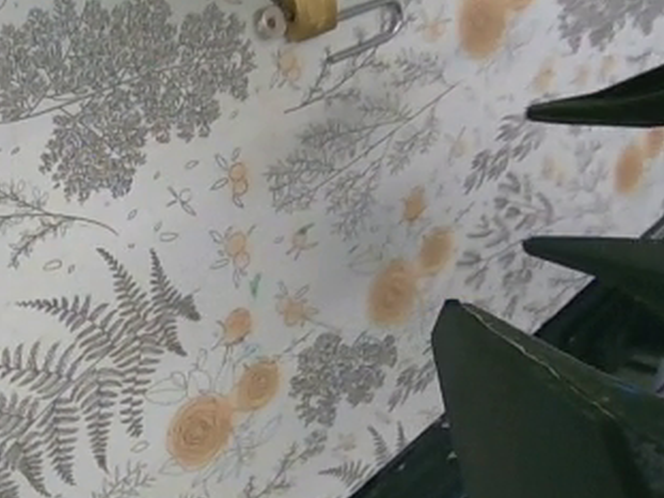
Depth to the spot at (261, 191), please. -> approx. 16.6 inches
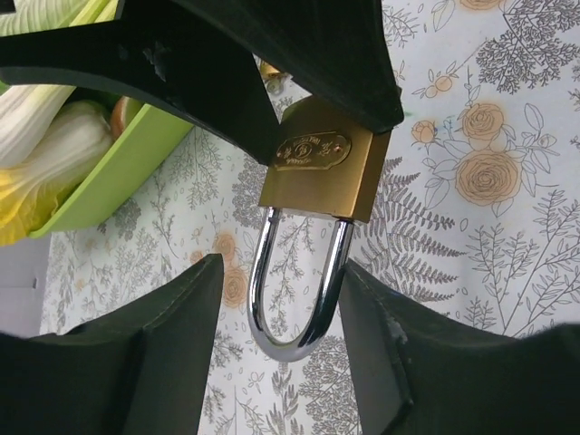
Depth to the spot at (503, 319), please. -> approx. 9.1 inches
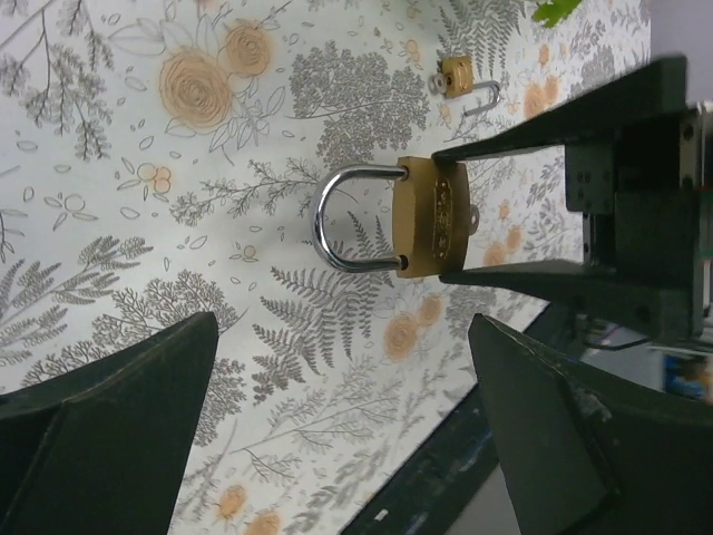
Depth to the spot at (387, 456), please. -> approx. 14.8 inches
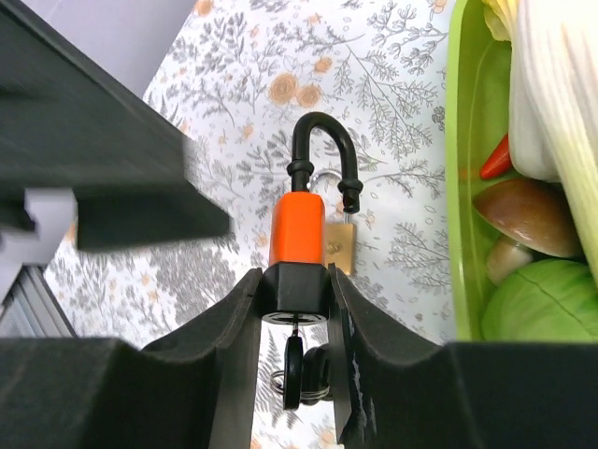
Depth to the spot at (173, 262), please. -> approx. 18.7 inches
